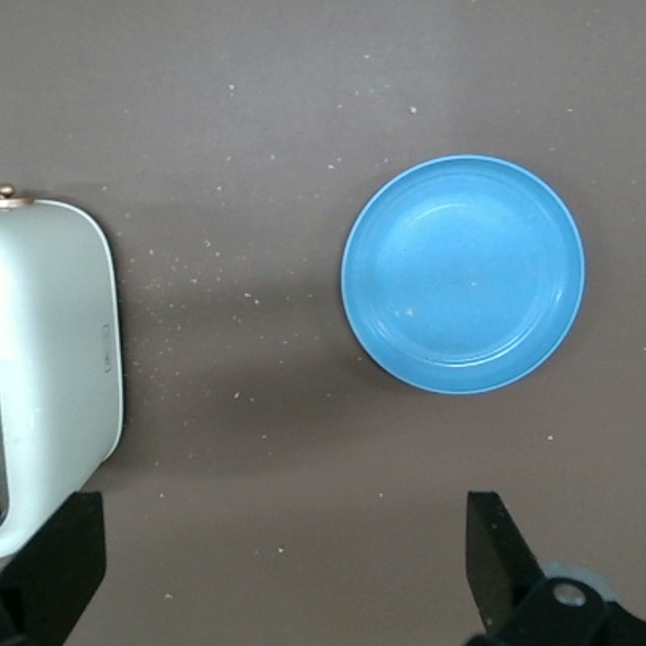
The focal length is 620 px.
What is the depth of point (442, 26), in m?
0.49
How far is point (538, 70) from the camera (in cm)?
50.1
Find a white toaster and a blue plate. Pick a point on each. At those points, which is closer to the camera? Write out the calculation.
White toaster: pixel (11, 272), depth ~ 36.4 cm
Blue plate: pixel (464, 264), depth ~ 51.7 cm
Comparison: 36.4 < 51.7
Closer to the camera: white toaster
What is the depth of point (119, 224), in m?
0.52
